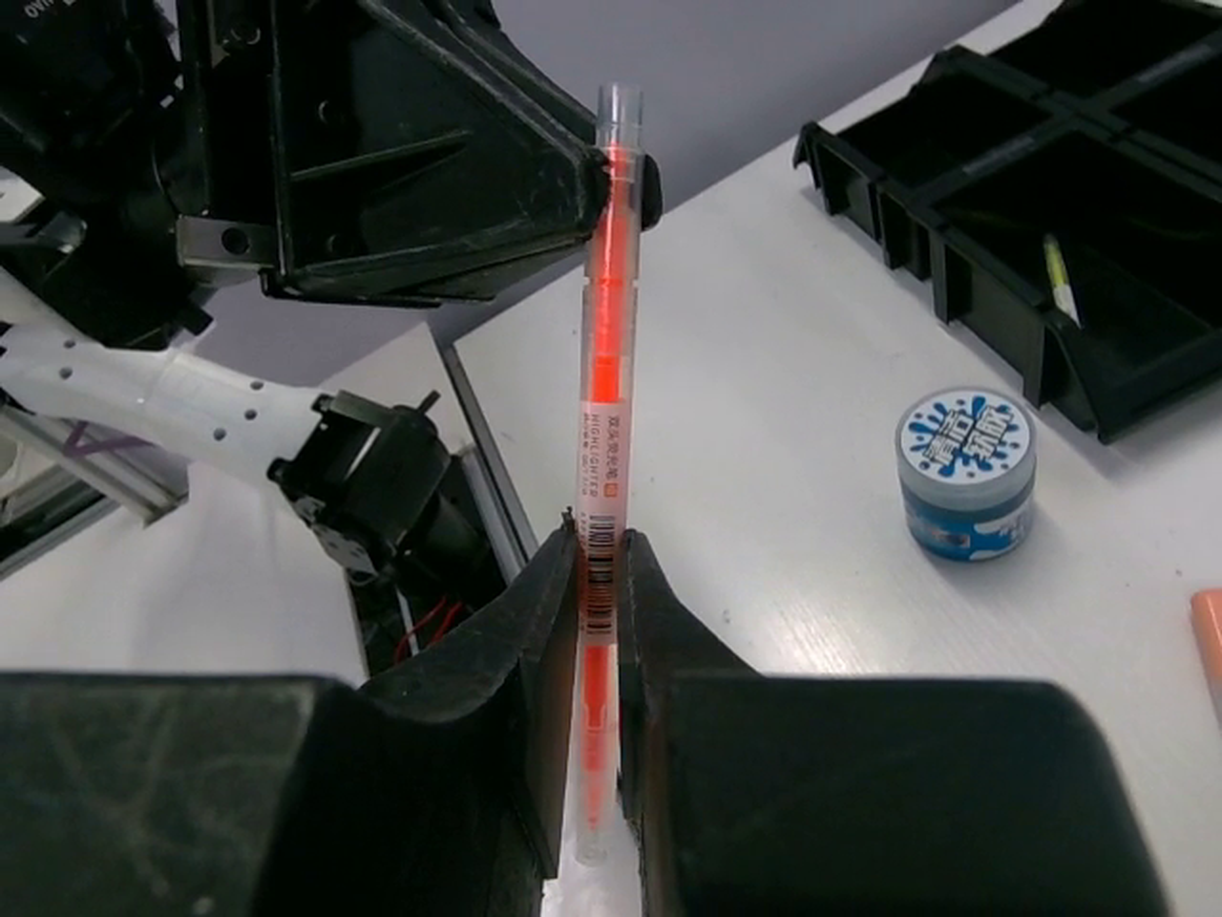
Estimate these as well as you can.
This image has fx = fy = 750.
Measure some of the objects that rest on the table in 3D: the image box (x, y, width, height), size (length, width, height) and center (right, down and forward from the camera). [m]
blue jar: [895, 388, 142, 174]; [0.064, 0.060, 0.070]; [0.183, 0.013, 0.382] m

